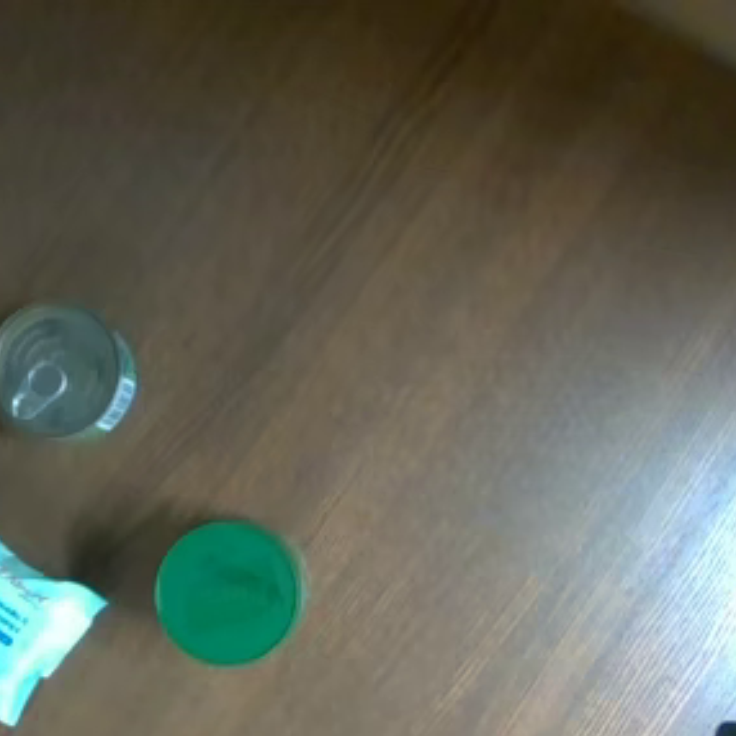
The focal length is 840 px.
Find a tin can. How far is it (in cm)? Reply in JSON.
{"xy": [60, 369], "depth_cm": 44.7}
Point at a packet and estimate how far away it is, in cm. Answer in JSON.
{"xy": [14, 616], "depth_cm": 43.6}
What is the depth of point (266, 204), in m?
0.476
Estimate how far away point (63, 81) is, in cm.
49.3
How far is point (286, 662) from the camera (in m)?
0.457
